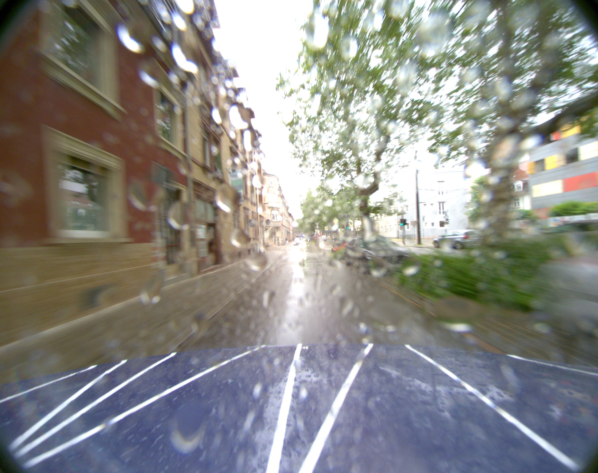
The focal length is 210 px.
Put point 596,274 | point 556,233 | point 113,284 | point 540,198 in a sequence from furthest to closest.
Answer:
point 540,198 > point 556,233 > point 113,284 > point 596,274

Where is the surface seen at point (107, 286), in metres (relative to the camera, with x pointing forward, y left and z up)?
(4.66, 4.28, -1.05)

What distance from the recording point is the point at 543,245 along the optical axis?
9.74 meters

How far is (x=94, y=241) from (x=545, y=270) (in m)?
9.83

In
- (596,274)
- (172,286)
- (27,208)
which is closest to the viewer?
(27,208)

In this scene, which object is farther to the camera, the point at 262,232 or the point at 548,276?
the point at 262,232

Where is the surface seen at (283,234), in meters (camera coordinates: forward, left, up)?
(49.31, 3.98, 0.94)

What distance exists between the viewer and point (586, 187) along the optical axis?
65.9 feet

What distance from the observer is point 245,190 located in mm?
17585

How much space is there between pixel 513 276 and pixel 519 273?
10.1 inches

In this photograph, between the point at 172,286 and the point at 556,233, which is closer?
the point at 172,286

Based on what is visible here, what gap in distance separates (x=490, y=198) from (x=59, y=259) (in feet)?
29.5

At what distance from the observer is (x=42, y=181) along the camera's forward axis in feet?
11.8

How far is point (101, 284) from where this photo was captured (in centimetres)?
454

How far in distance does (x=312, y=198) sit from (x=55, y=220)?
167 ft

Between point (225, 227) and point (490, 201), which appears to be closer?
point (490, 201)

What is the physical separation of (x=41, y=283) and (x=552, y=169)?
37.9 meters

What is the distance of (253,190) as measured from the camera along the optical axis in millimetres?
19994

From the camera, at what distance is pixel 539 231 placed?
72.7ft

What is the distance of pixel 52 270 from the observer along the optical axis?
12.2ft

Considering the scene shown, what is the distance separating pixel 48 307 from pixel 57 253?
3.00ft

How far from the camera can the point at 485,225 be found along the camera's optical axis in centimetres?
490

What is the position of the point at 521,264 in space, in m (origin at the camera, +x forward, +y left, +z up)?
(4.44, -4.67, -0.54)
